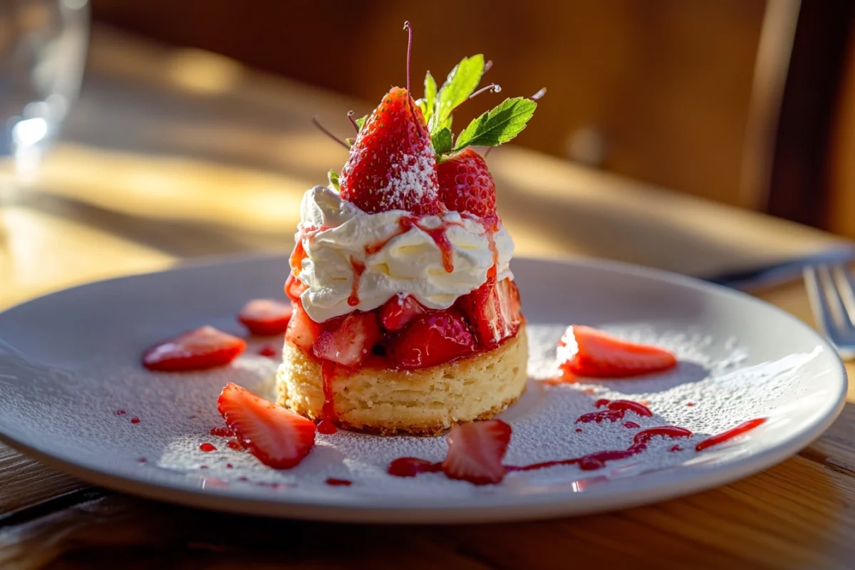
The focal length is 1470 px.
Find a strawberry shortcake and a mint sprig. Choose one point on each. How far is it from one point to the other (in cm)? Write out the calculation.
Strawberry shortcake: at (407, 273), depth ~ 41.6 cm
Mint sprig: at (456, 90), depth ~ 43.4 cm
Difference across the image ~ 5.6 cm
Depth difference = 43.4 - 41.6 = 1.8 cm
Straight-line distance = sqrt(difference across the image**2 + depth difference**2) = sqrt(5.6**2 + 1.8**2) = 5.9 cm
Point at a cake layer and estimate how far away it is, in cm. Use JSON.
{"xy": [407, 390], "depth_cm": 42.3}
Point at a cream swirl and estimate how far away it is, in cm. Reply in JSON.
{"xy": [389, 256], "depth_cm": 41.4}
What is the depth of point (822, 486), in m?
0.374
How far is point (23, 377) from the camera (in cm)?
42.2
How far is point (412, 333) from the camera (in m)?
0.419
